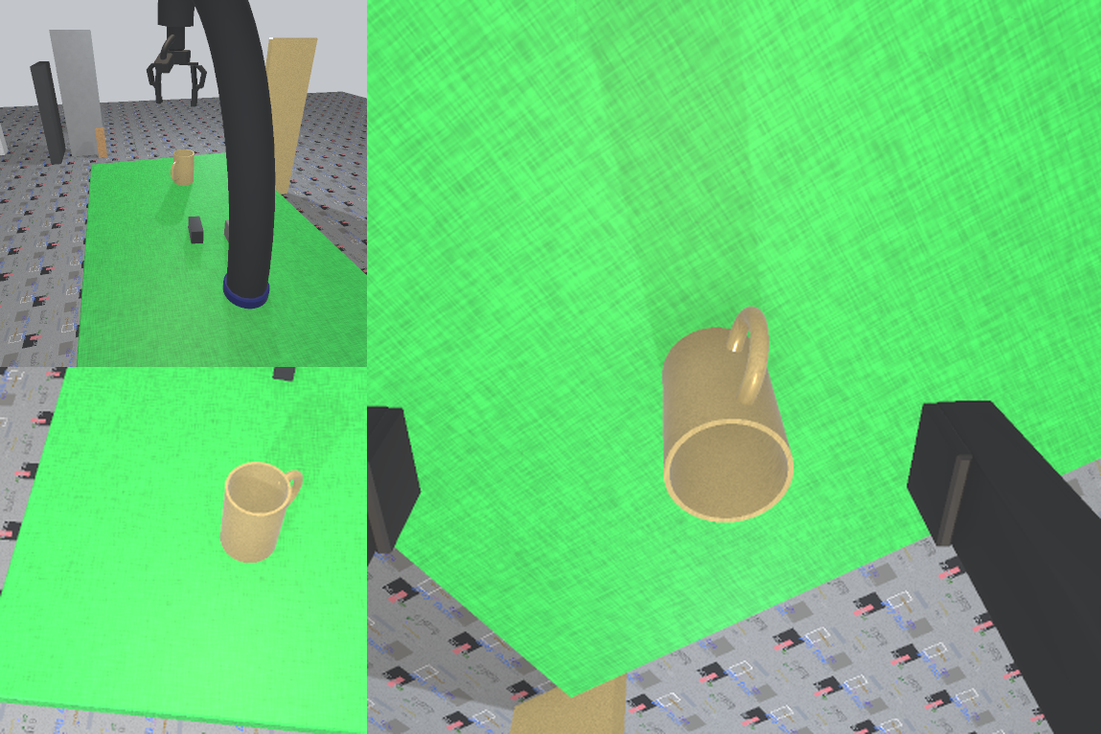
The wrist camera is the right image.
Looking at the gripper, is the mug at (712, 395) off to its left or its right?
right
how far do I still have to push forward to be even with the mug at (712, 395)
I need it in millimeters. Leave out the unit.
220
